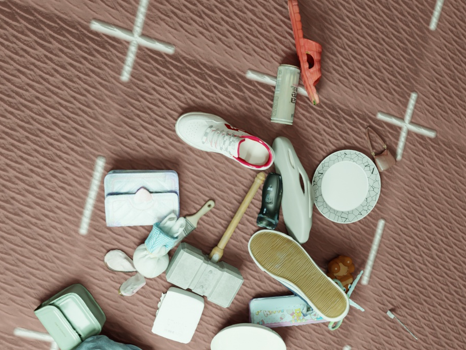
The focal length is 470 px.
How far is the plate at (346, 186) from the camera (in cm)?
122.0
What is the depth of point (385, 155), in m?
1.216
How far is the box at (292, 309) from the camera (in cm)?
120.1
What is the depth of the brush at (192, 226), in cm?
112.1
